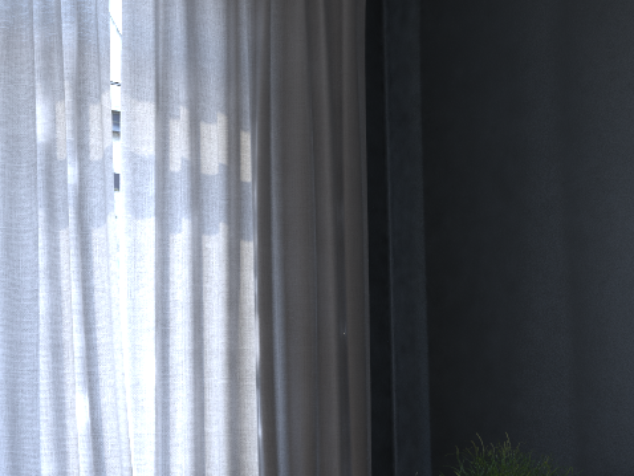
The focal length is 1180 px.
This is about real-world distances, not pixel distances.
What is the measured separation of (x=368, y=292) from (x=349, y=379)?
34cm

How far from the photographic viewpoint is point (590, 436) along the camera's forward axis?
3524 mm

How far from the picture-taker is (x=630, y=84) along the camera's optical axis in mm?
3546

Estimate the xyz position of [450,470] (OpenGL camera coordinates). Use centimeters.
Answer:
(46, -80, -400)

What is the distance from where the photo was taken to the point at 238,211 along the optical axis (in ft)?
12.2

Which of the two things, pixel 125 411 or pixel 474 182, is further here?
pixel 474 182

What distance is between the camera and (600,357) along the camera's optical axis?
353 cm

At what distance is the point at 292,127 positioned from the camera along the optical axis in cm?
394

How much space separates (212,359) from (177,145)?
25.8 inches

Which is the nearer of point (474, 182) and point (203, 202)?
point (203, 202)

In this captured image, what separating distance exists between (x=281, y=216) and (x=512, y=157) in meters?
0.79

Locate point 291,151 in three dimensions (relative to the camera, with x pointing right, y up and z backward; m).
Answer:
(-0.08, 0.28, -3.92)

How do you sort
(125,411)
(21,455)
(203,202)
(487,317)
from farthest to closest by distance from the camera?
(487,317), (203,202), (125,411), (21,455)

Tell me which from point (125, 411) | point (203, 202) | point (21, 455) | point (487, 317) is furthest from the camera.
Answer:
point (487, 317)

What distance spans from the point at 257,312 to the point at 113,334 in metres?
0.50

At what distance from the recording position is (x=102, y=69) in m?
3.57

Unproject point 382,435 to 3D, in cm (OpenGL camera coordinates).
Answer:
(24, -71, -422)

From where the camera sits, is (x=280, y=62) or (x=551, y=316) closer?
(x=551, y=316)

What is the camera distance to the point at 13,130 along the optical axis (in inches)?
131

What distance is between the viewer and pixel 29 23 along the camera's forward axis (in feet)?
11.1

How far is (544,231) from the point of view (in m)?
3.76

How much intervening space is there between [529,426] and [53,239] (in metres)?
1.58

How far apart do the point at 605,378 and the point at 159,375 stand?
1335 mm
